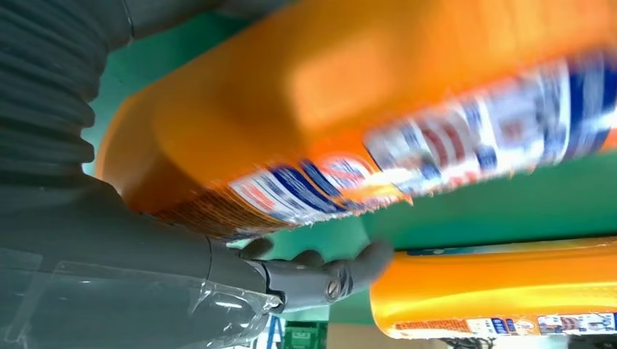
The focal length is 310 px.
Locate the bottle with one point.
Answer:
[349, 109]

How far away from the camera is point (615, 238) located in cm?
22.6

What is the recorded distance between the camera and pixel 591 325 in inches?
9.05

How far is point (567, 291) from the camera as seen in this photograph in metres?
0.224

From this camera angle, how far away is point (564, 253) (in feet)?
0.761

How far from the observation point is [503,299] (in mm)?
240

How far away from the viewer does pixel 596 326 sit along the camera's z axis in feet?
0.753

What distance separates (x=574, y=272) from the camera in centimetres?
22.4

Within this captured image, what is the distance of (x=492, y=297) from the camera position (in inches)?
9.55
